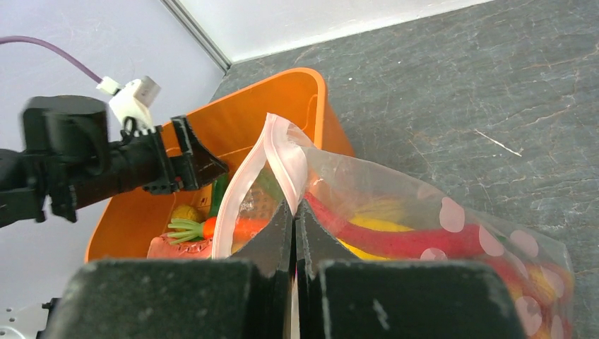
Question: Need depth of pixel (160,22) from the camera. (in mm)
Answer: roughly 840 millimetres

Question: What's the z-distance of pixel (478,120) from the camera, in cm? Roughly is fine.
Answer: roughly 42 centimetres

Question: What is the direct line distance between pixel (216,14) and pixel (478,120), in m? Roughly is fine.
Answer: roughly 0.73 metres

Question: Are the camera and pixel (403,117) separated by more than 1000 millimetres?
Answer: no

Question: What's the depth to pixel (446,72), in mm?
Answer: roughly 500 millimetres

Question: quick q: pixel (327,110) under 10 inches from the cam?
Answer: no

